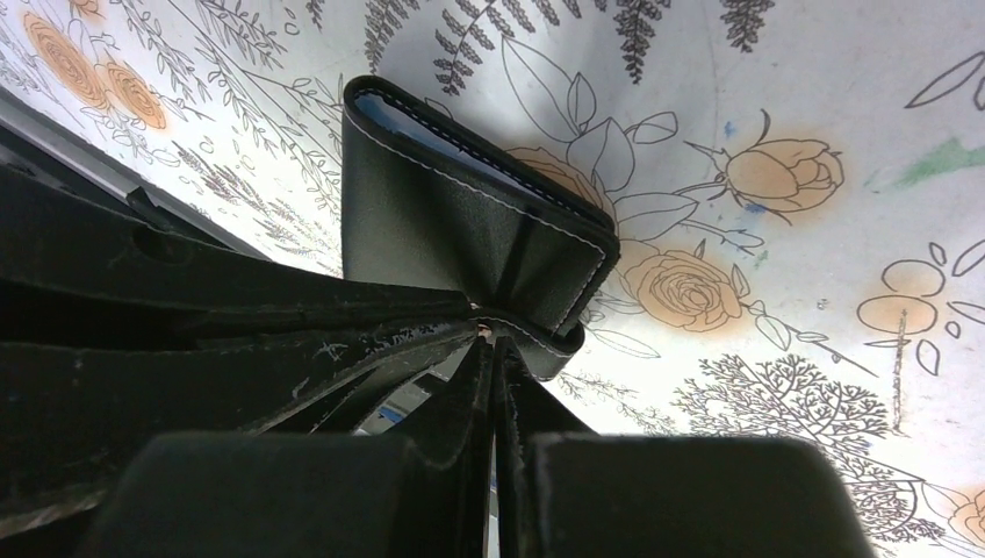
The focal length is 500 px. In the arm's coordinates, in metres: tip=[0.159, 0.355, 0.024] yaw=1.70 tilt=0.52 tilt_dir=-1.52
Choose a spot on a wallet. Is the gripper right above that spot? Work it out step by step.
Wallet: pixel (462, 223)
Going straight down, the gripper lands at: (525, 302)
Offset right in the image ≈ -0.010 m
Offset up in the image ≈ 0.041 m
Image right, in the arm's axes = (cos(yaw), sin(yaw)) = (cos(1.70), sin(1.70)) = (-0.129, 0.992)
Image up, in the arm's axes = (-sin(yaw), cos(yaw)) = (-0.992, -0.129)
Move = offset right * image right + offset up * image up = -0.010 * (-0.129, 0.992) + 0.041 * (-0.992, -0.129) = (-0.039, -0.015) m
New position = tip + move = (0.159, 0.355) + (-0.039, -0.015) = (0.120, 0.340) m
Length of the move = sqrt((-0.039)^2 + (-0.015)^2) = 0.042 m
Lined up (within 0.02 m)? 0.042 >= 0.02, so no
